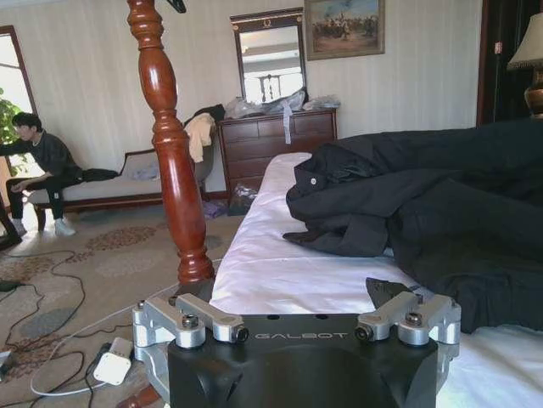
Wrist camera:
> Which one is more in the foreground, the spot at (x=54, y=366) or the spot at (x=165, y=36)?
the spot at (x=54, y=366)
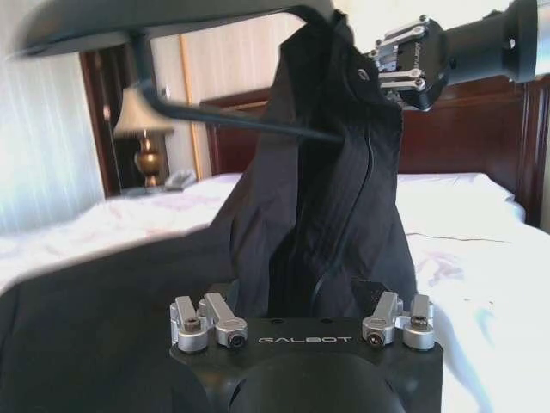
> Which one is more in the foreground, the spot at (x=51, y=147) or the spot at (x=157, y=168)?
the spot at (x=157, y=168)
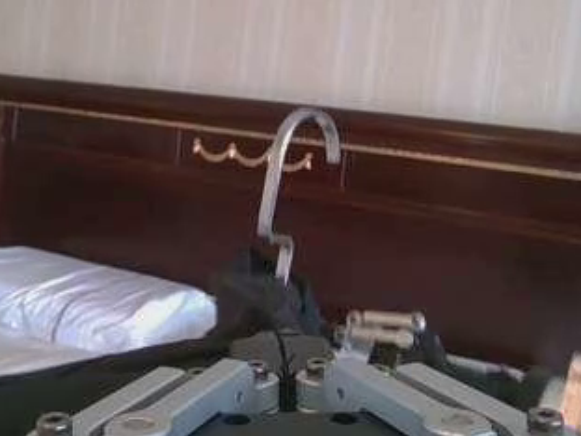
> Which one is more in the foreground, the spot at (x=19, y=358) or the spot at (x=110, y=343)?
the spot at (x=19, y=358)
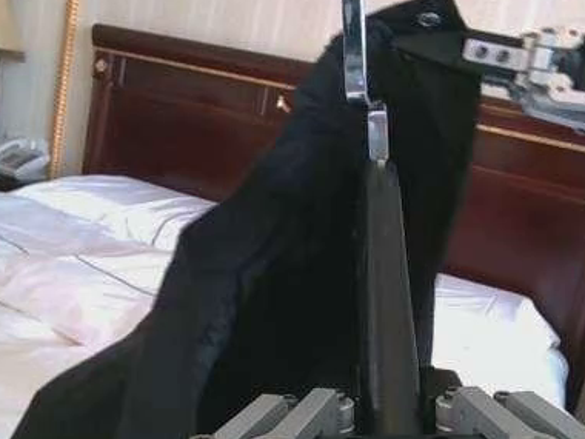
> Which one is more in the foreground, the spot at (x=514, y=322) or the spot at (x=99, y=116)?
the spot at (x=514, y=322)
